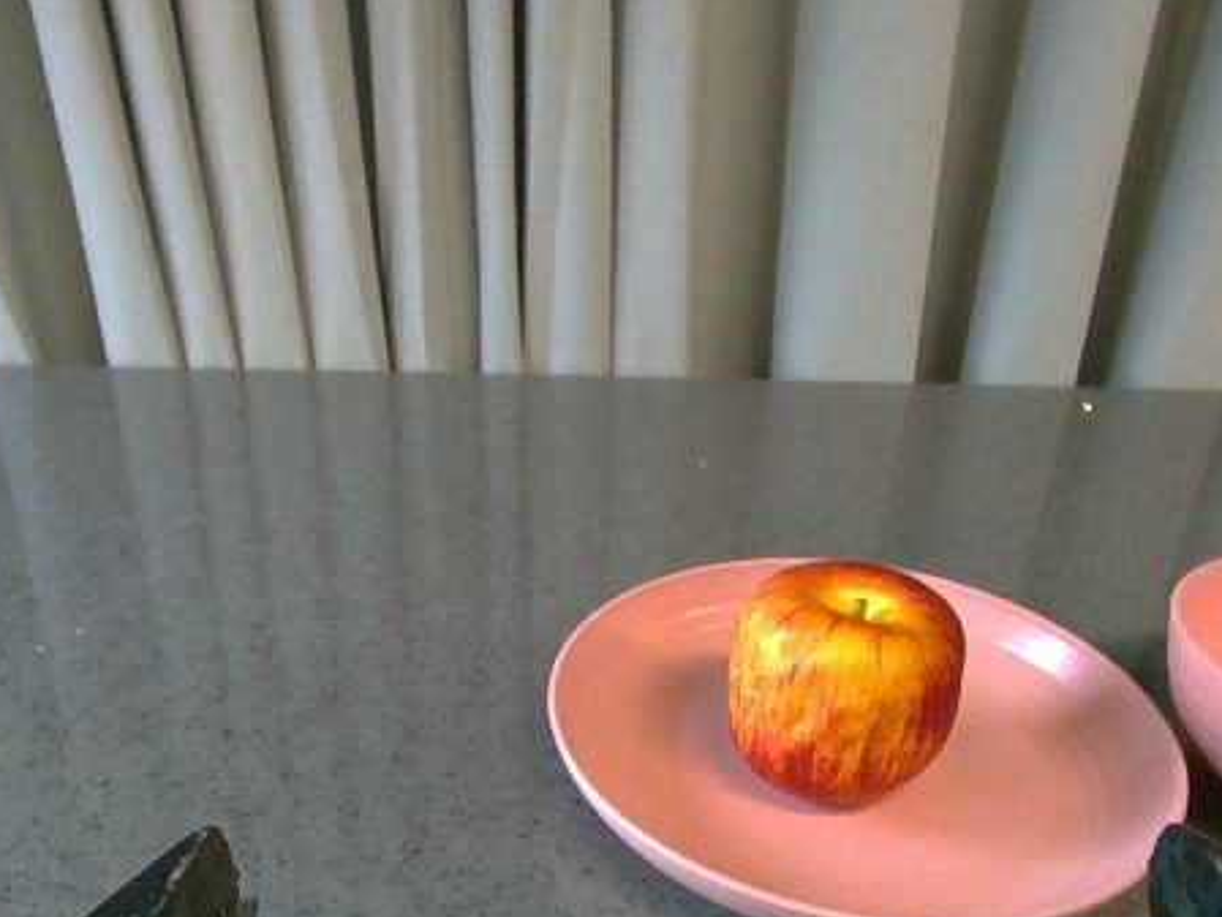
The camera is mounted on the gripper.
Looking at the plate and the apple, the one further back is the plate.
The span of the apple from edge to edge is 6 cm.
